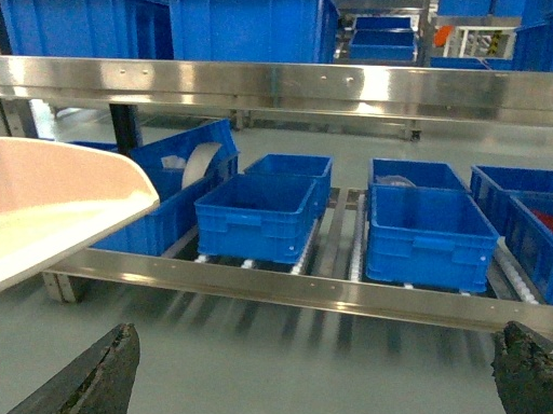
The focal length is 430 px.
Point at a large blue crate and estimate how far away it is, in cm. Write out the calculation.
Pixel: (431, 237)
Edge pixels: (369, 230), (495, 244)
Apparent span = sqrt((495 - 369)**2 + (244 - 230)**2) = 127 px
True span ~ 31.8 cm
Distance from the camera = focal length * true span / apparent span = 430 * 31.8 / 127 = 107.7 cm
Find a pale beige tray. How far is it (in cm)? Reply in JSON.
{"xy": [42, 199], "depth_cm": 30.5}
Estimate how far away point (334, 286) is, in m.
1.178
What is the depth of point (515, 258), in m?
1.355
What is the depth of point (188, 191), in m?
1.397
